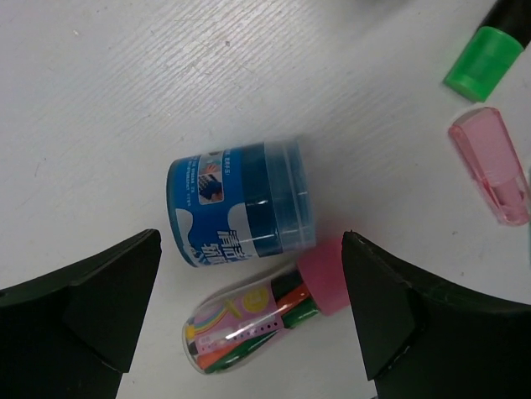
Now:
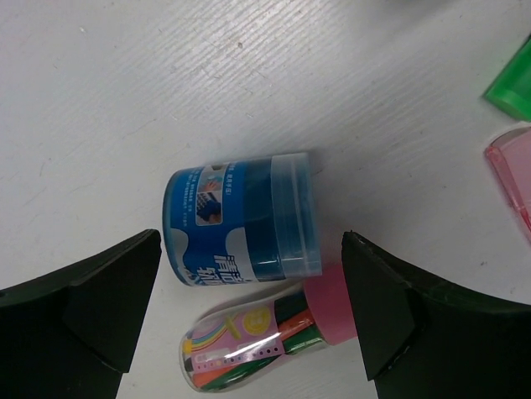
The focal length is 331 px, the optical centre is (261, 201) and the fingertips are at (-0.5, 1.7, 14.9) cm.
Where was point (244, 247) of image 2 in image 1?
[245, 222]
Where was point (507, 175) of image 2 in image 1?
[469, 151]
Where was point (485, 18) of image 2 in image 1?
[440, 15]
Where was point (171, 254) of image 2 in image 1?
[177, 233]
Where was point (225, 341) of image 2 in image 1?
[227, 321]
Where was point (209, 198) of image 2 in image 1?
[210, 179]
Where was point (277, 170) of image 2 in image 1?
[270, 152]
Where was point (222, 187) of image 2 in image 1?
[221, 169]
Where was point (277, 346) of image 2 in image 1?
[276, 321]
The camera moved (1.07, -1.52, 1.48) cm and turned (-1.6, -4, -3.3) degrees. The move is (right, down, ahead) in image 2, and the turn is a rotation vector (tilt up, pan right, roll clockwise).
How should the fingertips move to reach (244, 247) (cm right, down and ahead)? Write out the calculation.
Match in image 1: (245, 222)
Lens distortion: small
With the camera's turn undone = (245, 222) rotated by (1.6, 4, 3.3) degrees = (267, 212)
Disparity in y = 212 - 247 = -35 px
Pixels from centre = 212 - 201 = 11 px
Depth = (focal length * move down - pixels from centre * move ahead) / disparity = (331 * (-1.52) - 11 * 1.48) / (-35) = (-503.12 - 16.28) / (-35) = -519.4 / (-35) = 14.8 cm
Right of the camera = (x - centre x) * depth / focal length = (244 - 261) * 14.8 / 331 = -0.8 cm
Down from the camera = (y - centre y) * depth / focal length = (247 - 201) * 14.8 / 331 = 2.1 cm
From the fingertips = (right, down, depth) - fingertips = (-0.8, 2.1, 14.8) - (-0.5, 1.7, 14.9) = (-0.3, 0.4, -0.1) cm
Between the fingers? yes
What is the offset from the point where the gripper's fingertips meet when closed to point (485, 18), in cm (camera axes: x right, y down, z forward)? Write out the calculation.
Match in image 1: (440, 15)
Lens distortion: small, but the point shifts too little to triangulate reliably
Depth by eye: about 16.2 cm
Right of the camera: about 11.1 cm
Down from the camera: about -9.1 cm
From the fingertips = (right, down, depth) - fingertips = (11.1, -9.1, 16.2) - (-0.5, 1.7, 14.9) = (11.6, -10.8, 1.3) cm
Between the fingers? no
